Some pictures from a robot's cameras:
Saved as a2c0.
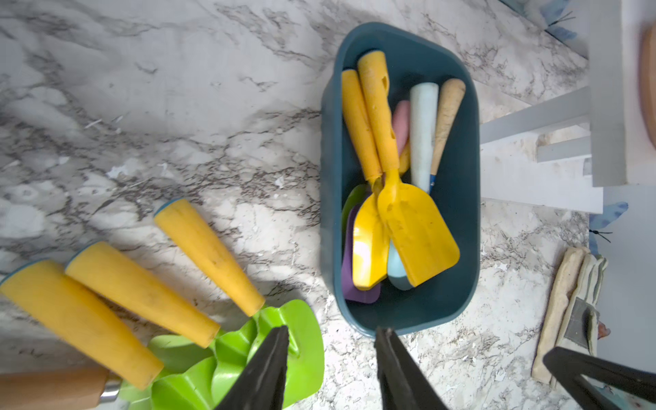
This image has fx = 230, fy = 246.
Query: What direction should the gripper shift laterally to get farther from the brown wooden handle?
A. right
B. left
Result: A.
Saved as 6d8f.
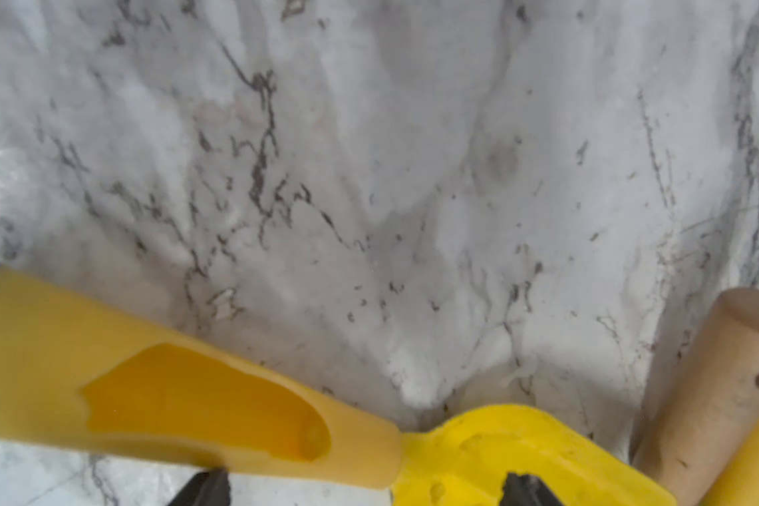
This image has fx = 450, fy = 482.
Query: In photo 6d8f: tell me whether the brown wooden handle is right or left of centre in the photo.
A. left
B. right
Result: B.
